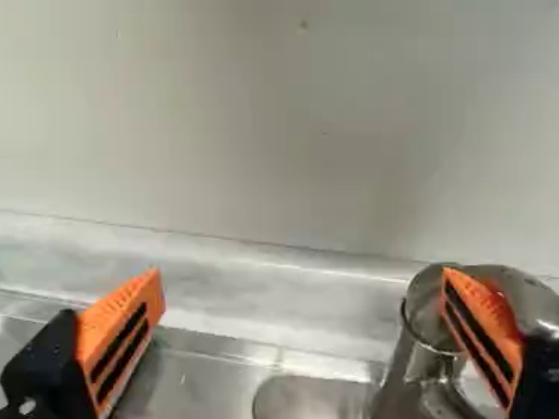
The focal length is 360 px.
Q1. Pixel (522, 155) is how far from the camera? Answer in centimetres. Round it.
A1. About 24 centimetres.

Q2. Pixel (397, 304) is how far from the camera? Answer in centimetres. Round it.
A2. About 33 centimetres.

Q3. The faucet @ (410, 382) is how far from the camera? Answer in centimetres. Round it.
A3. About 23 centimetres.

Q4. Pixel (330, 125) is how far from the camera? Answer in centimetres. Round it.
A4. About 26 centimetres.

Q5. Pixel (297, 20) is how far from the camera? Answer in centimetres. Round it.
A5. About 22 centimetres.

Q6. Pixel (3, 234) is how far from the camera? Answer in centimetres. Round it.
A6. About 40 centimetres.

